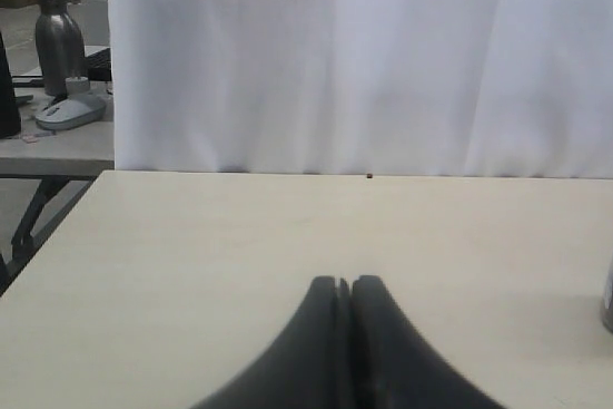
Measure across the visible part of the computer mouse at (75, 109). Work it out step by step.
Physical span ≈ 11.4 cm
Opposite edges: (37, 123), (104, 100)
Apparent span = sqrt((104 - 37)^2 + (123 - 100)^2) = 71 px
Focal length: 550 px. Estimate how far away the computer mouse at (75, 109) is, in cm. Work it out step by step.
Distance from the camera = focal length * physical span / apparent span = 550 * 11.4 / 71 = 88.3 cm
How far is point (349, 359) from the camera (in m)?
0.101
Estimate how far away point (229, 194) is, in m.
0.628
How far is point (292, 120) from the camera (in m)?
0.654
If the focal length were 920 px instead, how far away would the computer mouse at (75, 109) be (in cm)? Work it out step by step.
Distance from the camera = focal length * physical span / apparent span = 920 * 11.4 / 71 = 147.7 cm
